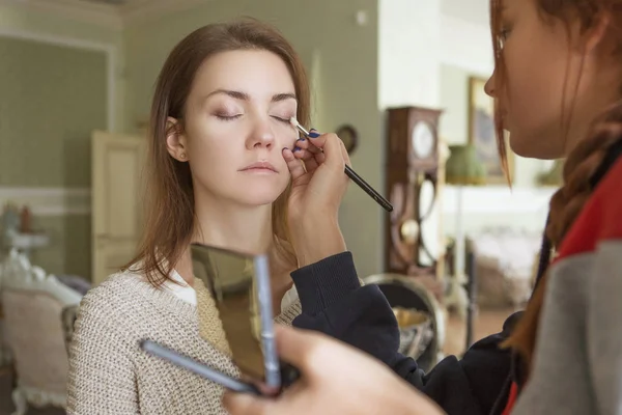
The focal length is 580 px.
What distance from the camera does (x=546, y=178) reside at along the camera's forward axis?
21.7 ft

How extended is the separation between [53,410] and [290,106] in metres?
3.04

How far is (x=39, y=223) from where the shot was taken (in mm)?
5215

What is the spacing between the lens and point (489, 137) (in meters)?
6.03

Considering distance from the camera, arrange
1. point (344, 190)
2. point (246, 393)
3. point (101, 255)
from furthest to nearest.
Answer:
point (101, 255) → point (344, 190) → point (246, 393)

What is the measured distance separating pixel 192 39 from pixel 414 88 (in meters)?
3.00

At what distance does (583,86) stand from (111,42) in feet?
18.7

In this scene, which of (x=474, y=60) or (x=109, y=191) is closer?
(x=109, y=191)

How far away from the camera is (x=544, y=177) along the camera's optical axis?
6664 millimetres

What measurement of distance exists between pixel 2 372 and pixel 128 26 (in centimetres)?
341

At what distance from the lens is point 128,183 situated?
199 inches

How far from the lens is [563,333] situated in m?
0.34

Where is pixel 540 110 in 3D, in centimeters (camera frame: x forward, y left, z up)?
(50, -20, 8)

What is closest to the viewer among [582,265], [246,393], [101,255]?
[582,265]

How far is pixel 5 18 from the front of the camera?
4.87 metres

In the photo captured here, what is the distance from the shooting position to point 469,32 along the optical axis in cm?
580

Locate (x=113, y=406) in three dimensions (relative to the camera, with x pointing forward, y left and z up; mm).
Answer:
(822, 280, -282)

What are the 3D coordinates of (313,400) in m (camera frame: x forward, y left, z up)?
(0.41, 0.00, -0.14)

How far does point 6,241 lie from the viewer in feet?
15.8

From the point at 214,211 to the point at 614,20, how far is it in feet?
2.20

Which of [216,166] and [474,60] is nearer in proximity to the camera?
[216,166]

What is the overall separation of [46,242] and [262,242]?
15.4 ft

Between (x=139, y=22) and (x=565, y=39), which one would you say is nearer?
(x=565, y=39)
